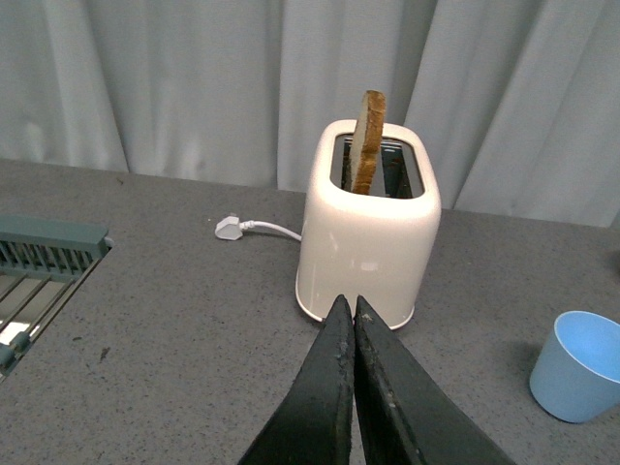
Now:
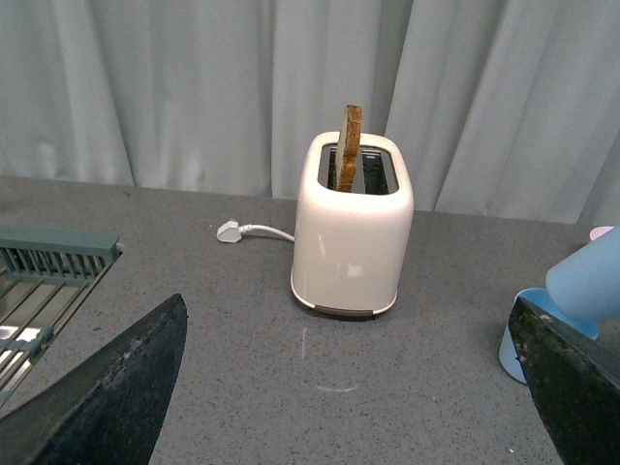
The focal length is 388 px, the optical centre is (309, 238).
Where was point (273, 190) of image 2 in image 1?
[279, 180]
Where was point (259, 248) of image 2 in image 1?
[261, 247]
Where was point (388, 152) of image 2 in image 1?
[411, 146]
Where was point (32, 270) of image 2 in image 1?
[15, 263]
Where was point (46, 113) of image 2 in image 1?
[31, 90]
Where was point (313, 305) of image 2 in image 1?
[320, 318]
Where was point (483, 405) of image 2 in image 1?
[513, 444]
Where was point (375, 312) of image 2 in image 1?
[390, 328]
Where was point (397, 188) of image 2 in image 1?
[422, 190]
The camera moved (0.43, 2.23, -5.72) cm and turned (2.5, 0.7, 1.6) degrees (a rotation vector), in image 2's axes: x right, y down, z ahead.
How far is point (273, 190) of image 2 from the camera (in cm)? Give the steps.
Match in image 1: (279, 180)
Lens distortion: small
Without the rotation = (279, 180) rotated by (-2.5, -0.7, -1.6) degrees = (273, 198)
Shift in y = 198 - 190 = 8 px, too small to triangulate
Estimated depth ~ 72.4 cm
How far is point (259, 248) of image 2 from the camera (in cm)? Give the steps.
Match in image 1: (261, 247)
Lens distortion: small
Without the rotation = (261, 247) rotated by (-2.5, -0.7, -1.6) degrees = (257, 265)
Shift in y = 265 - 248 = 17 px
Pixels from centre = 265 - 238 = 27 px
Depth = (focal length * move down - pixels from centre * move ahead) / shift = (388 * 2.23 - 27 * (-5.72)) / 17 = (865.24 - (-154.44)) / 17 = 1019.68 / 17 = 60.0 cm
